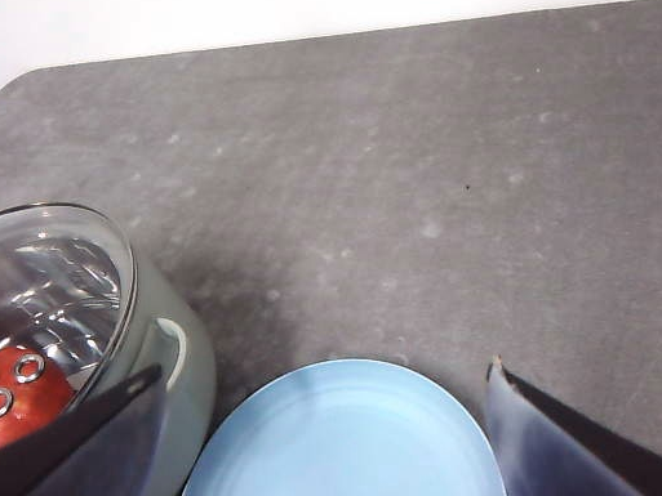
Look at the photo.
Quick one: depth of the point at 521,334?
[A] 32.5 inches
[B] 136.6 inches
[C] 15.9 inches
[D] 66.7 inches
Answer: [C] 15.9 inches
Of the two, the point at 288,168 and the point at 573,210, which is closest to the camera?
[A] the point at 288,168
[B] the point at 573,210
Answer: [B] the point at 573,210
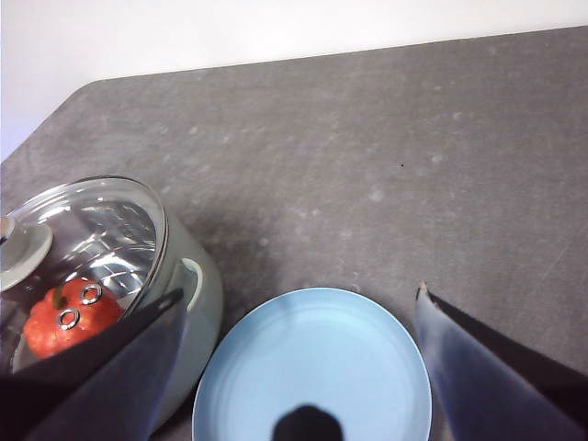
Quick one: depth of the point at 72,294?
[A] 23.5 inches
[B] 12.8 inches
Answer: [B] 12.8 inches
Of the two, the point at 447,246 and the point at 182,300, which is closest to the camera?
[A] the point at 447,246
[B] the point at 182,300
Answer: [B] the point at 182,300
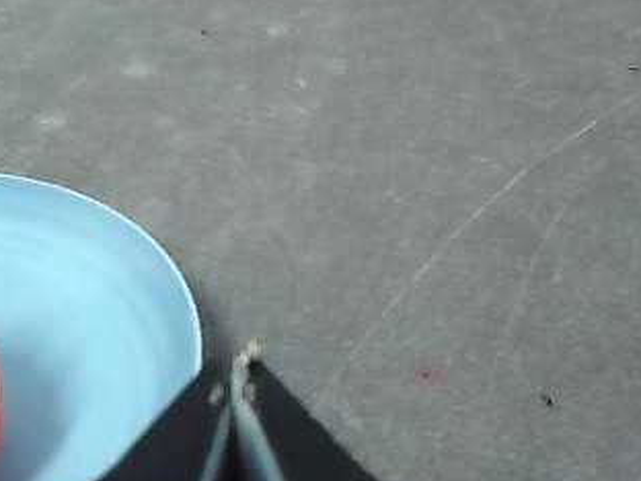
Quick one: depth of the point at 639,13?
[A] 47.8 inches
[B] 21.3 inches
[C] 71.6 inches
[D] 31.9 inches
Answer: [B] 21.3 inches
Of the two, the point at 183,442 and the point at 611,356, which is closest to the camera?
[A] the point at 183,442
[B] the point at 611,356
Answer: [A] the point at 183,442
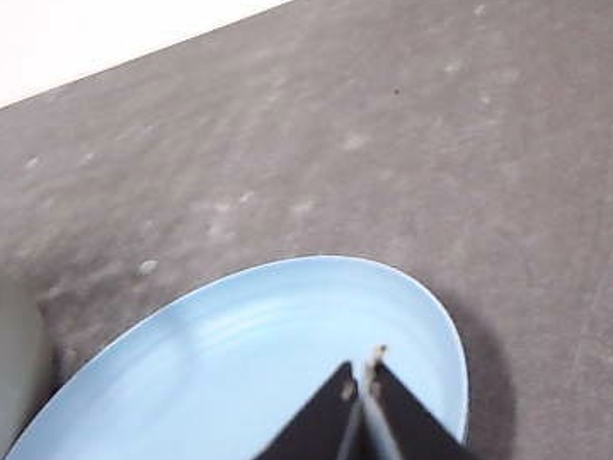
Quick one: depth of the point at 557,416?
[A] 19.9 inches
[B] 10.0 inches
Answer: [B] 10.0 inches
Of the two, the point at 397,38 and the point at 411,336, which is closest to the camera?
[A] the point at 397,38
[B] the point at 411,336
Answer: [B] the point at 411,336
